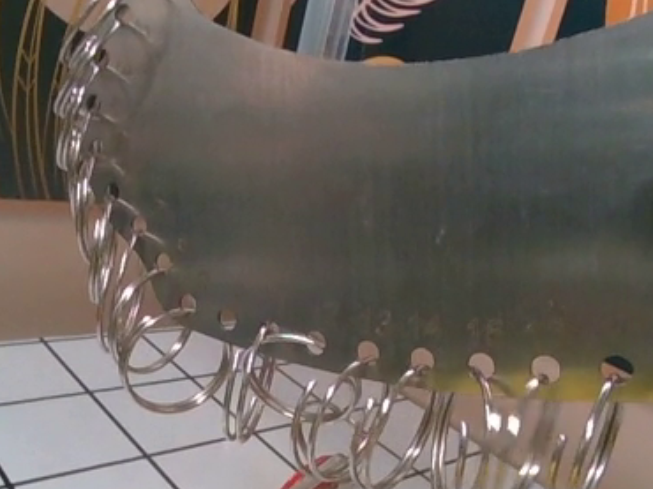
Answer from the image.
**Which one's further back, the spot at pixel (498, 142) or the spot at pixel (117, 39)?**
spot at pixel (117, 39)

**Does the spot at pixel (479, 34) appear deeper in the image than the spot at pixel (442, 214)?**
Yep

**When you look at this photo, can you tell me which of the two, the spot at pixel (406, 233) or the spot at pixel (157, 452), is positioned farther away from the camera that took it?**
spot at pixel (157, 452)

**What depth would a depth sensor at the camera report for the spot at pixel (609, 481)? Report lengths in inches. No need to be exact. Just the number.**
23

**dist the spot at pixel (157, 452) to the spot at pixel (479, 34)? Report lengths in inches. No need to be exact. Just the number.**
20

